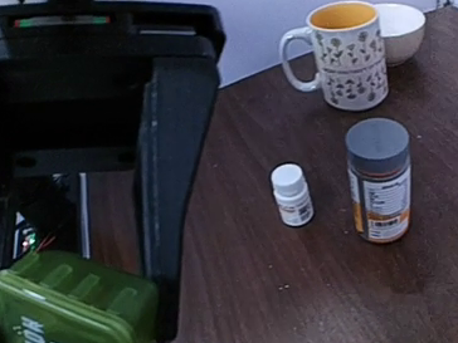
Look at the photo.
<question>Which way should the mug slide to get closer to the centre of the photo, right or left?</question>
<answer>left</answer>
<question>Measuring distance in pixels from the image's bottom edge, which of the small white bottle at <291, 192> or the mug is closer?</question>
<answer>the small white bottle</answer>
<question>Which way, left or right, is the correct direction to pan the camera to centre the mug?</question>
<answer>right</answer>
